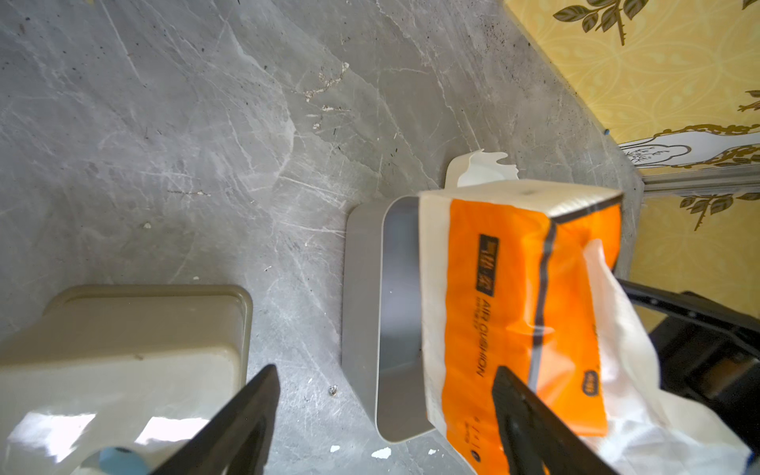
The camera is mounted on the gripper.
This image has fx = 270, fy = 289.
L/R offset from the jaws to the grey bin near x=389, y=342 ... right by 0.9 centimeters
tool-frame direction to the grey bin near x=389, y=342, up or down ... down
